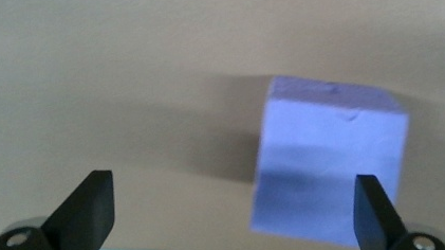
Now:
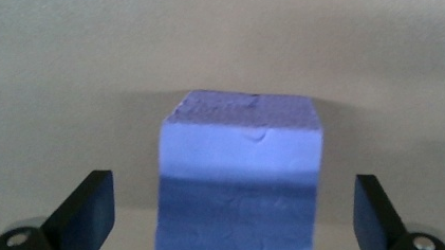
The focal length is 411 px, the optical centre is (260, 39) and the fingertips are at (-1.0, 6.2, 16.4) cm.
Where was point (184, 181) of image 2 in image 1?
[282, 152]
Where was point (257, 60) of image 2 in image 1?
[335, 53]
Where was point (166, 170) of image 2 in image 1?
[269, 140]
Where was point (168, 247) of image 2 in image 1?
[264, 209]
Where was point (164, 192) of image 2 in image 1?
[264, 160]
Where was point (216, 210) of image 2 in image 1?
[308, 179]
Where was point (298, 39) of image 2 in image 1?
[374, 36]
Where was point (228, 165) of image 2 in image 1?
[322, 141]
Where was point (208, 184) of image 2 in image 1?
[303, 156]
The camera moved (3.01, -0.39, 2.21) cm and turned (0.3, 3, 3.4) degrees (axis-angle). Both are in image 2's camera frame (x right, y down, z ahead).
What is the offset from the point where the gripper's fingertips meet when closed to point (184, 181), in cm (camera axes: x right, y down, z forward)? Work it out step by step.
Match in image 1: (282, 152)
Lens distortion: small
Corrected for the turn = (282, 152) rotated by (-0.3, -3, -3.4) degrees = (267, 153)
Parallax in x = 267 - 184 = 83 px
Pixels from centre = 267 - 260 = 7 px
Depth = (focal length · move right - pixels from centre · move ahead) / parallax = (411 · 3.01 - 7 · 2.21) / 83 = (1237.11 - 15.47) / 83 = 1221.64 / 83 = 14.7 cm
Right of the camera = (x - centre x) · depth / focal length = (184 - 260) · 14.7 / 411 = -2.7 cm
Down from the camera = (y - centre y) · depth / focal length = (181 - 39) · 14.7 / 411 = 5.1 cm
Offset = (right, down, depth) - fingertips = (-2.7, 5.1, 14.7) - (-1.0, 6.2, 16.4) = (-1.7, -1.1, -1.7) cm
Between the fingers? maybe
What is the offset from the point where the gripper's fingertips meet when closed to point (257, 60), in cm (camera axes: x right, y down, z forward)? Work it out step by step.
Match in image 1: (335, 53)
Lens distortion: small
Corrected for the turn = (335, 53) rotated by (-0.3, -3, -3.4) degrees = (314, 51)
Parallax in x = 314 - 257 = 57 px
Pixels from centre = 314 - 260 = 54 px
Depth = (focal length · move right - pixels from centre · move ahead) / parallax = (411 · 3.01 - 54 · 2.21) / 57 = (1237.11 - 119.34) / 57 = 1117.77 / 57 = 19.6 cm
Right of the camera = (x - centre x) · depth / focal length = (257 - 260) · 19.6 / 411 = -0.1 cm
Down from the camera = (y - centre y) · depth / focal length = (60 - 39) · 19.6 / 411 = 1.0 cm
Offset = (right, down, depth) - fingertips = (-0.1, 1.0, 19.6) - (-1.0, 6.2, 16.4) = (0.9, -5.2, 3.2) cm
Between the fingers? no
